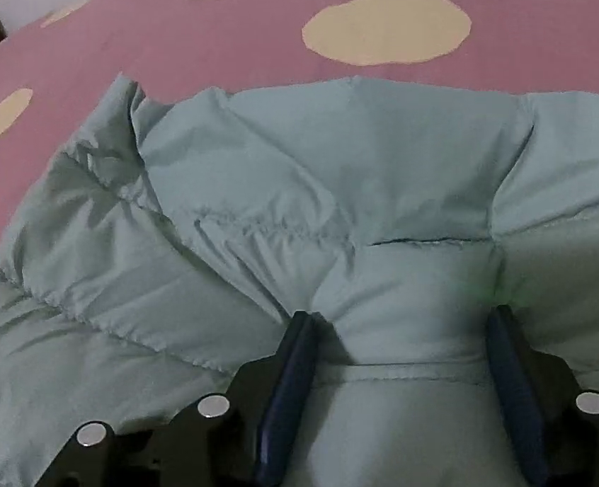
- Find the depth of the surface at (x=593, y=337). Use cm.
- 9.6 cm
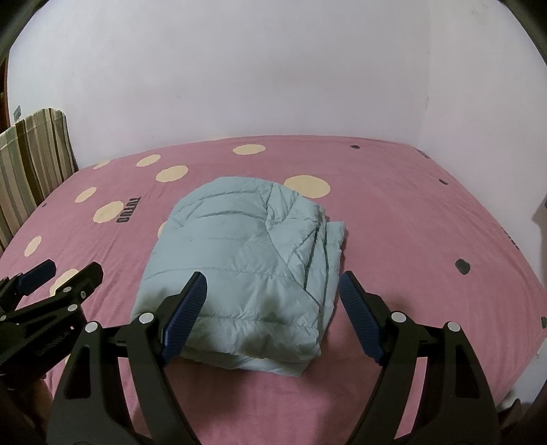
- Find the depth of the surface at (x=221, y=153). Use cm.
- 68.8 cm
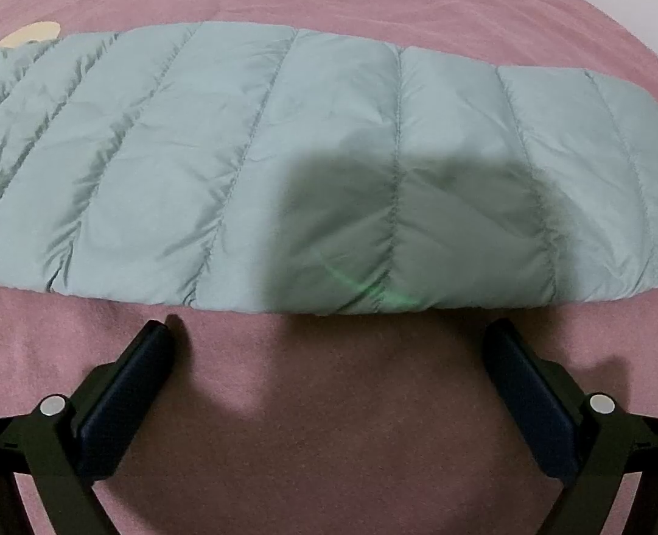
- Find the depth of the surface at (x=506, y=403). Use cm.
- 9.6 cm
